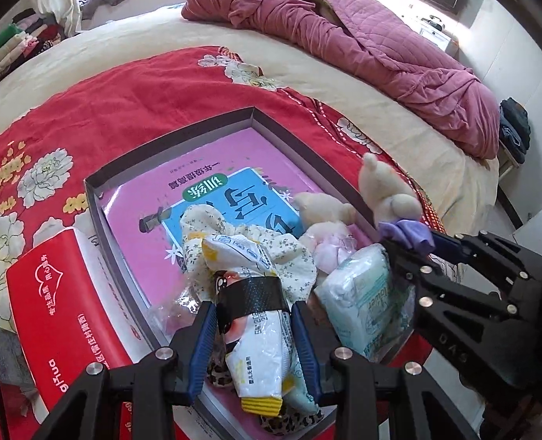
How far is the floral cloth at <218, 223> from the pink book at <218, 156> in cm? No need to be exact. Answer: about 14 centimetres
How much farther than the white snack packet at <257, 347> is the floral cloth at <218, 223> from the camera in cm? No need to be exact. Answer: about 7 centimetres
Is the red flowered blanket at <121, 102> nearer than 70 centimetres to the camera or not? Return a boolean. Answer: true
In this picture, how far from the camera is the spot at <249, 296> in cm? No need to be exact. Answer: about 11 centimetres
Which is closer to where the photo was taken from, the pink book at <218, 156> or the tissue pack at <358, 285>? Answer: the tissue pack
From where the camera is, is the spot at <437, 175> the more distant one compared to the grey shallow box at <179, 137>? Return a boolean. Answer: true
